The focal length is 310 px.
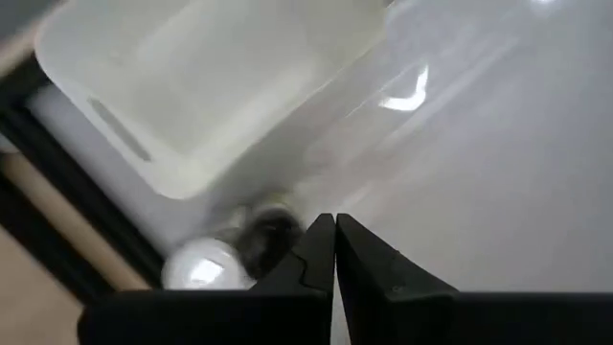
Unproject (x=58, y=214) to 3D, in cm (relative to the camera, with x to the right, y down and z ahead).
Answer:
(-21.8, 3.4, 26.7)

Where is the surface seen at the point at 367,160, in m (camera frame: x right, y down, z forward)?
(0.055, -0.014, 0.289)

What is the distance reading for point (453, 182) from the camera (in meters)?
0.298

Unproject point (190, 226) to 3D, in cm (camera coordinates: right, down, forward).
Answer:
(-10.8, 4.7, 28.3)

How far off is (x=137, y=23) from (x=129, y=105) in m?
0.067

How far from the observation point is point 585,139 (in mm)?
303

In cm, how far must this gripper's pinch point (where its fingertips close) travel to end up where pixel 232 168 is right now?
19.0

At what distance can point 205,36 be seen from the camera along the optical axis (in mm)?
263

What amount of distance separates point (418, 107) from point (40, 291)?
1.233 ft

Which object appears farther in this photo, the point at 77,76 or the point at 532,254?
the point at 532,254

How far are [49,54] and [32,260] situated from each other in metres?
0.183

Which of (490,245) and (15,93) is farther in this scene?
(490,245)

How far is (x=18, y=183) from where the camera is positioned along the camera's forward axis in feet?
0.846

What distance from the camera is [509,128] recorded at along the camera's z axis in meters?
0.296

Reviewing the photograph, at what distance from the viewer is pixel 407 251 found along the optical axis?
0.989ft

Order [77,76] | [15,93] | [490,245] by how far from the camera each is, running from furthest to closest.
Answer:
[490,245], [15,93], [77,76]

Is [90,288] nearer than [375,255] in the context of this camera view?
No

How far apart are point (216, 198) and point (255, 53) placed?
134mm

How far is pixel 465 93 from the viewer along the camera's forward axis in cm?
28.9

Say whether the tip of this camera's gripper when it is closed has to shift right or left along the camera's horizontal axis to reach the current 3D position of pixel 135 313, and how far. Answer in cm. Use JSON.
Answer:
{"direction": "left", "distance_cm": 2.9}

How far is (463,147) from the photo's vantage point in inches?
11.60

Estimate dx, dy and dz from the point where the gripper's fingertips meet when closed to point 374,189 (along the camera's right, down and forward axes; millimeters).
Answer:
(52, -6, 183)

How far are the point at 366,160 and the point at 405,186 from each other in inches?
1.81

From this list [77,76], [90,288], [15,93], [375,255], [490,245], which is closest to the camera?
[375,255]

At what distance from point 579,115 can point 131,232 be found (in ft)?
1.428

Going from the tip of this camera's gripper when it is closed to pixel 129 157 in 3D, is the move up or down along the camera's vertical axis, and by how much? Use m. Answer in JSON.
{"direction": "up", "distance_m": 0.031}

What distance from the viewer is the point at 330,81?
10.96 inches
